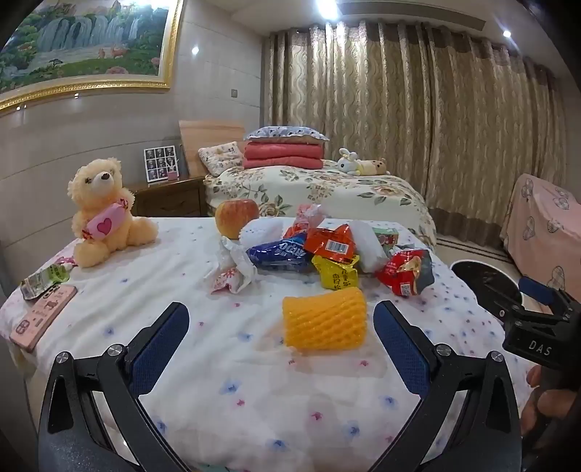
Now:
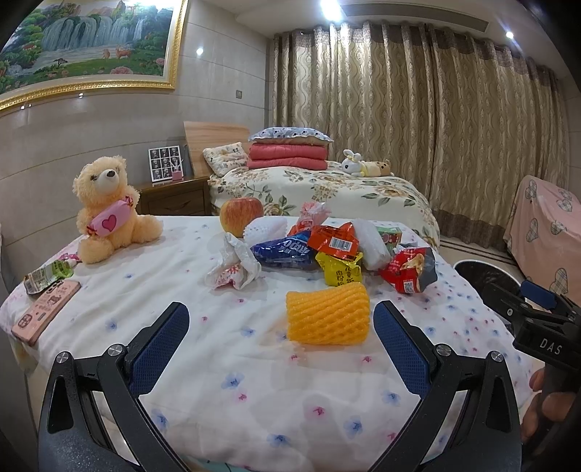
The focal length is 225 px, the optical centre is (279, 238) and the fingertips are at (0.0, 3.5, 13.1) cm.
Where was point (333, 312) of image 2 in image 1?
[329, 318]
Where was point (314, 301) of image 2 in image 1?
[310, 307]
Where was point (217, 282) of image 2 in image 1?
[213, 286]
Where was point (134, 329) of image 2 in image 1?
[132, 331]
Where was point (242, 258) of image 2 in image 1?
[237, 262]
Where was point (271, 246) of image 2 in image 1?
[267, 249]
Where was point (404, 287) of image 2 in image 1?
[401, 289]
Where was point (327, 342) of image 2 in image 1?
[324, 347]
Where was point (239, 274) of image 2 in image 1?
[235, 278]
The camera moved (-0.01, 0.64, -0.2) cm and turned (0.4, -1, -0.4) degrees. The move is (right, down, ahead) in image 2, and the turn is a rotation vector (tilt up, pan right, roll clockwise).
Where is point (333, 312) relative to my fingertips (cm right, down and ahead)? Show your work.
In image 1: (329, 318)
Lens distortion: small
Without the rotation = (329, 318) rotated by (-0.4, 1, 0.4) degrees = (333, 320)
Parallax in y = 320 − 312 = 8 px, too small to triangulate
Estimated depth ≈ 17.9 cm
Right of the camera ≈ 4.5 cm
Down from the camera ≈ 6.3 cm
Offset = (right, down, depth) − fingertips = (4.5, 6.3, 17.9) − (0.0, 3.5, 13.1) = (4.5, 2.8, 4.8) cm
Between the fingers? no
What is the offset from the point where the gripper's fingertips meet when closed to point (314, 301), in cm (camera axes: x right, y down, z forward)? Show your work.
In image 1: (310, 307)
Lens distortion: small
Without the rotation = (310, 307) rotated by (-0.4, 1, 0.4) degrees = (314, 309)
Parallax in y = 309 − 301 = 8 px, too small to triangulate
Estimated depth ≈ 18.8 cm
Right of the camera ≈ 3.0 cm
Down from the camera ≈ 5.5 cm
Offset = (right, down, depth) − fingertips = (3.0, 5.5, 18.8) − (0.0, 3.5, 13.1) = (3.0, 2.0, 5.7) cm
Between the fingers? no
